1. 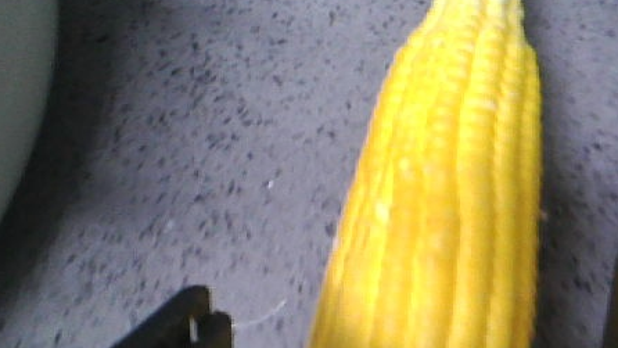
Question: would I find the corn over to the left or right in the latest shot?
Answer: right

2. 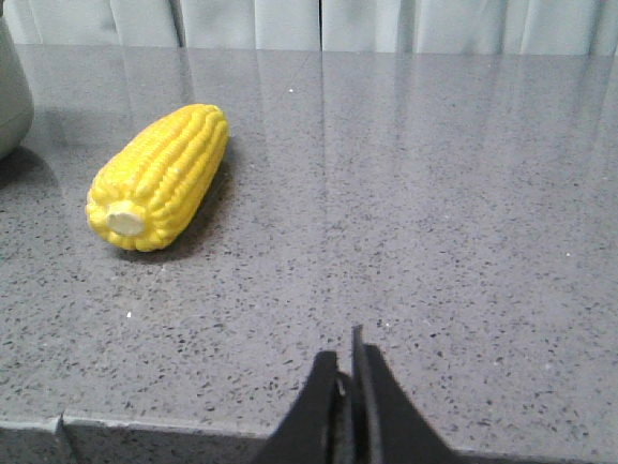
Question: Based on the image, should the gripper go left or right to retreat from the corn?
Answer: right

